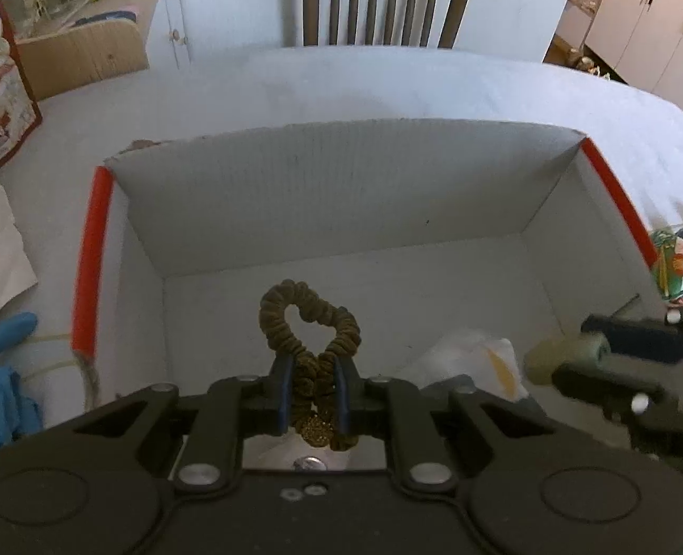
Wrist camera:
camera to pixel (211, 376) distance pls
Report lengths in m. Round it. 0.22 m.
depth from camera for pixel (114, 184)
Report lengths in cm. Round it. 16 cm.
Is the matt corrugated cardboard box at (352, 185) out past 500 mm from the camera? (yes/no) No.
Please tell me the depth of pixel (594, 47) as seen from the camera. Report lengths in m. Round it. 1.88 m.
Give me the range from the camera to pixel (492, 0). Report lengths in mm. 959 mm.
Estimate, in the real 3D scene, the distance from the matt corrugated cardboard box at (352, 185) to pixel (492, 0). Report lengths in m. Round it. 1.22 m.
